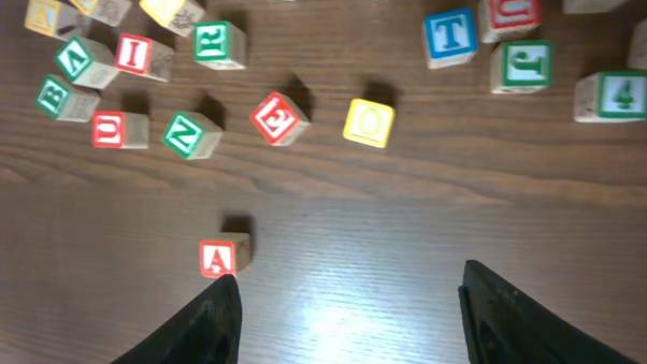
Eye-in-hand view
The gap between the jaw tips and the cube located at <371, 115> is about 0.17 m.
The camera sees the block located at <615, 91> at a depth of 0.22 m.
To line up with the block located at <615, 91>, the gripper must shift right.
In the wrist camera frame, the gripper points at the block located at <615, 91> by going up.
